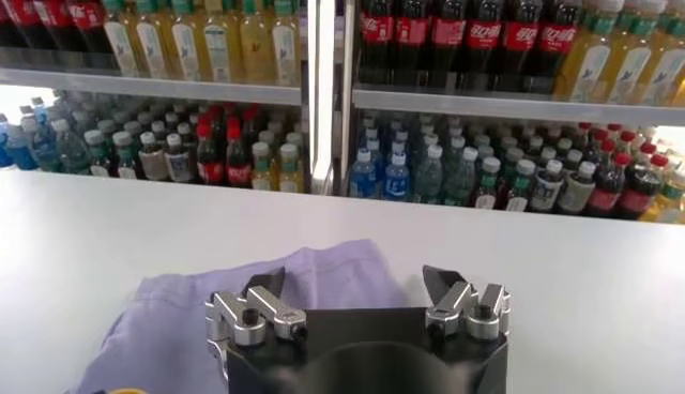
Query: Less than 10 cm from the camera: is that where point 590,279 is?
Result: no
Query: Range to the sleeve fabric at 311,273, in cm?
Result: around 23 cm
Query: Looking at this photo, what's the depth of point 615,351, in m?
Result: around 0.19 m
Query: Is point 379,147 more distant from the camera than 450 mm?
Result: yes
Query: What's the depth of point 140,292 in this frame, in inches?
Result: around 8 in
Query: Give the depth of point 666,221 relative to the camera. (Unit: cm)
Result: around 83 cm
